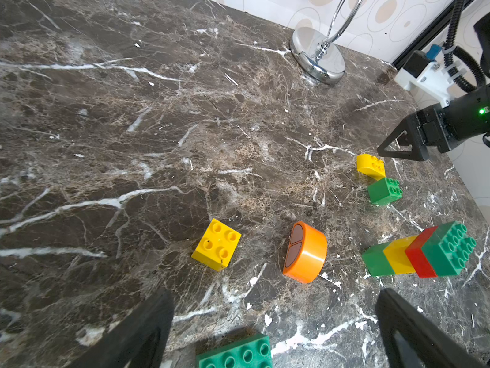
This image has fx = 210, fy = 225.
Prompt: how far ahead along the gripper direction is the green oblong brick seen at column 236, row 352
(Unit: cm)
Response: 3.6

Prompt: how far ahead along the gripper direction is the yellow square brick seen at column 216, row 243
(Unit: cm)
Response: 8.2

Prompt: Work out how much the end effector should move sideways and vertically to point at the green oblong brick seen at column 236, row 352. (Unit: cm) Count right and up as positive.
Response: (-3.2, -11.4)

